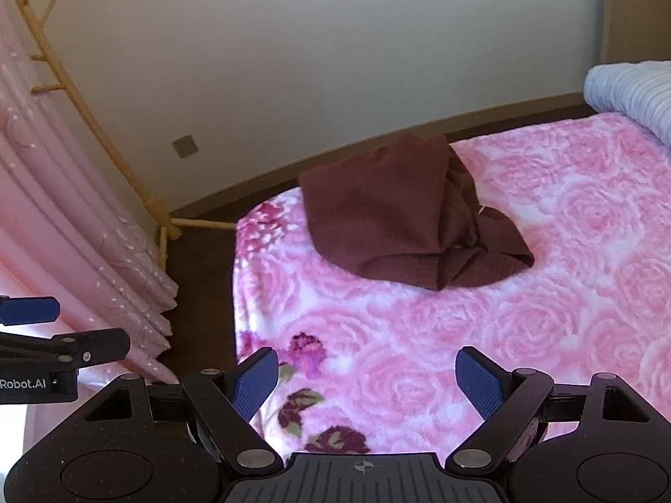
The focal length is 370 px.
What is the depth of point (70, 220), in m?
0.679
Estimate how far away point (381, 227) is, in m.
0.443
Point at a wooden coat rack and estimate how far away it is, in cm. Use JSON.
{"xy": [168, 226], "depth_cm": 112.3}
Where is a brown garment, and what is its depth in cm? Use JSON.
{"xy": [393, 213], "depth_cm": 45.0}
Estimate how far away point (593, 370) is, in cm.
34.3
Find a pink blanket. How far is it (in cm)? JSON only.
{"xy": [642, 286], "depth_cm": 38.5}
